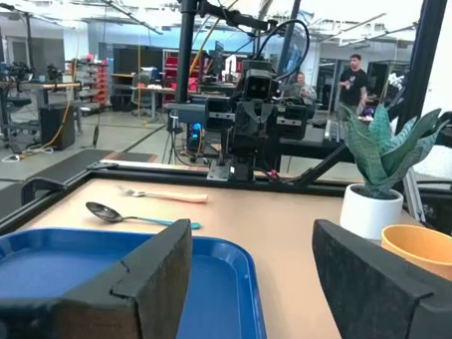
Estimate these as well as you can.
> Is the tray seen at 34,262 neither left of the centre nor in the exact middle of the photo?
no
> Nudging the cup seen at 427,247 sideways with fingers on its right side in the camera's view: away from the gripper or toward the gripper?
toward the gripper
